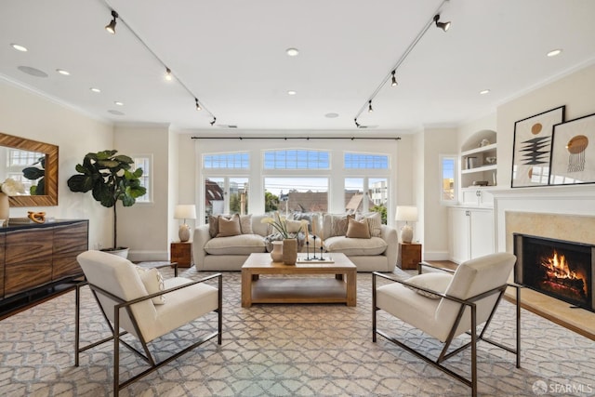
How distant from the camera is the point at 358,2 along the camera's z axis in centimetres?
206

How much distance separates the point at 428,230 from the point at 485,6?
412 centimetres

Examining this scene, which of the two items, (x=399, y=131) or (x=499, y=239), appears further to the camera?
(x=399, y=131)

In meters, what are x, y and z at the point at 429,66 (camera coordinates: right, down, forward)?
(1.48, -1.48, 3.05)

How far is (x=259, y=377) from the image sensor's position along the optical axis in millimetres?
1847

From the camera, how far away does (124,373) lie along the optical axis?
6.21 feet

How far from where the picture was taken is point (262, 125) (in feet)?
18.2

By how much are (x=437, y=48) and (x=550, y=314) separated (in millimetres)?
2972

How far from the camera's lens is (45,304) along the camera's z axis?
3.15m

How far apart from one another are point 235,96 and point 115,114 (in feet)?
8.24

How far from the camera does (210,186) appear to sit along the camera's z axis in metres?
6.12

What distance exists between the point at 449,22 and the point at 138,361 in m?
3.56

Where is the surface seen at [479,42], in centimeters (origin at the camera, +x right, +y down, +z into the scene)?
(171, -147, 257)

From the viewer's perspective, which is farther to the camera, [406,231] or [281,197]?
[281,197]

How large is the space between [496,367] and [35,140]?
18.8 feet

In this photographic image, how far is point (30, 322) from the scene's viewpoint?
269 cm

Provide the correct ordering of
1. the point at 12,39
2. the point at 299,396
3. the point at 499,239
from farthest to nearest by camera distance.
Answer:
the point at 499,239 > the point at 12,39 > the point at 299,396

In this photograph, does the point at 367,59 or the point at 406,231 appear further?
the point at 406,231

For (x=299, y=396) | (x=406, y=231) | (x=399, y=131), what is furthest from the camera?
(x=399, y=131)

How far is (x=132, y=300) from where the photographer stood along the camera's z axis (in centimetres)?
164

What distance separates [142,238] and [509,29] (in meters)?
6.21

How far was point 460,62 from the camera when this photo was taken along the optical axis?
297 centimetres

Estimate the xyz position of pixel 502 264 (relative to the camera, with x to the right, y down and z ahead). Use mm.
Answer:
(1350, 435, 1796)
